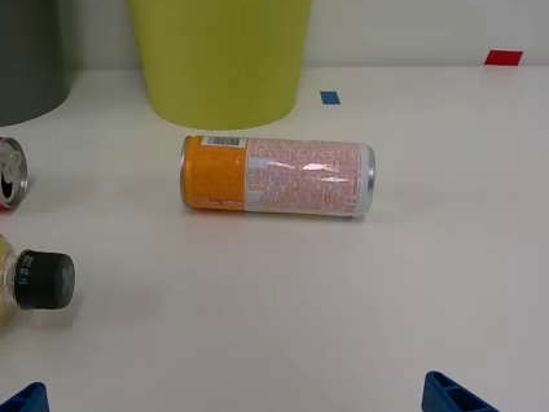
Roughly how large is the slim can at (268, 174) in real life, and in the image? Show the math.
Actual span ≈ 13.1 cm
Endpoints: (180, 169), (373, 181)
Span in the image = √((373 − 180)² + (181 − 169)²) = 193 px
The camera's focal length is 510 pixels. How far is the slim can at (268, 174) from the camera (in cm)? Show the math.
Depth = focal length × actual span / span in the image = 510 × 13.1 / 193 = 34.6 cm
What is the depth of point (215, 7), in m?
0.42
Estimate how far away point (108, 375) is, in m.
0.26
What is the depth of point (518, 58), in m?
0.64
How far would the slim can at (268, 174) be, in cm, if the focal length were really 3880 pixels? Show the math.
Depth = focal length × actual span / span in the image = 3880 × 13.1 / 193 = 263.4 cm
